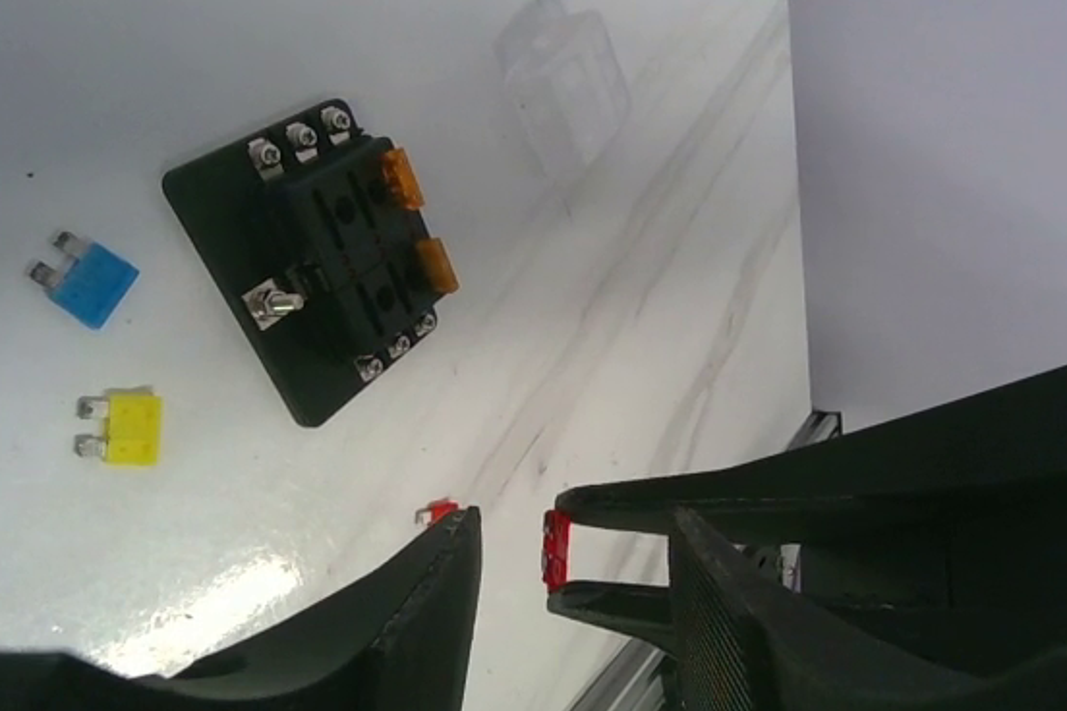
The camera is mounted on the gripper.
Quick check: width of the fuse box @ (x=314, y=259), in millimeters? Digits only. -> 69
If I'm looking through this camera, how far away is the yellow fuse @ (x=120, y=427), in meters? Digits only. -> 0.196
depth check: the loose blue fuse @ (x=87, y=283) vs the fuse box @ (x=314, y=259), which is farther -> fuse box
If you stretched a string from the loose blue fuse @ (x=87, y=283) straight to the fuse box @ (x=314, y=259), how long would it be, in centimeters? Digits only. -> 5.9
